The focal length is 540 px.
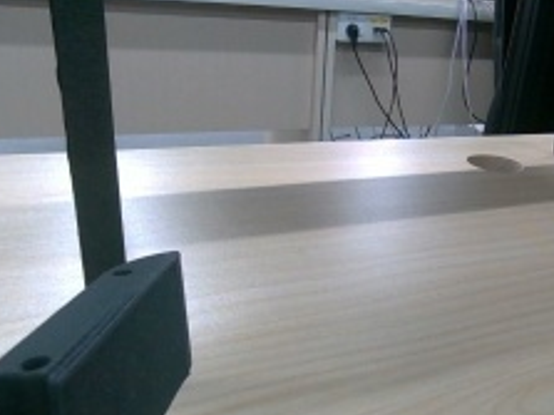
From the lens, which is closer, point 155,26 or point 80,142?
point 80,142

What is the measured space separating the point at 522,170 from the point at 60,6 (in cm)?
38.7

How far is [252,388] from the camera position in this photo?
0.188m

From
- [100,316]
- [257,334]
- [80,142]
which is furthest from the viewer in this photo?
[257,334]

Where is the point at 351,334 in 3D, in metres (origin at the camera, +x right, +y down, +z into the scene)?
(0.031, 0.052, 0.217)

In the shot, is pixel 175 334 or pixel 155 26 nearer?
pixel 175 334

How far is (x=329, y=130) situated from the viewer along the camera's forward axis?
5.134 ft

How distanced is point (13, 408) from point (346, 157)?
1.278ft

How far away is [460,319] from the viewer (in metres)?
0.227

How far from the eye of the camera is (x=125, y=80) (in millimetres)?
1364

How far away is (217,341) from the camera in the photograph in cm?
21.4

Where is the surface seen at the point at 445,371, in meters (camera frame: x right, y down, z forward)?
(0.064, 0.062, 0.194)

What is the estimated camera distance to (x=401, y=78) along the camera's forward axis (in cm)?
157.1

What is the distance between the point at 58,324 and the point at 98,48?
3.64 inches

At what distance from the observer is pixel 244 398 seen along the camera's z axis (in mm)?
184

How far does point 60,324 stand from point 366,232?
0.246 metres

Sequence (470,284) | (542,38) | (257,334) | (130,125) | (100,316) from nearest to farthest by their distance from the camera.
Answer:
1. (100,316)
2. (257,334)
3. (470,284)
4. (542,38)
5. (130,125)

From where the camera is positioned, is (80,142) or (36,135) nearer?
(80,142)

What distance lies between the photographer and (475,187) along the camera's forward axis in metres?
0.388

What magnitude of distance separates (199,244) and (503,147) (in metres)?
0.336

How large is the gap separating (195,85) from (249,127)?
0.179 metres

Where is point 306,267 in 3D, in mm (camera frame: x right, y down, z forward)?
(16, 30, 271)

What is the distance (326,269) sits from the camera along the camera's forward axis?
268 millimetres
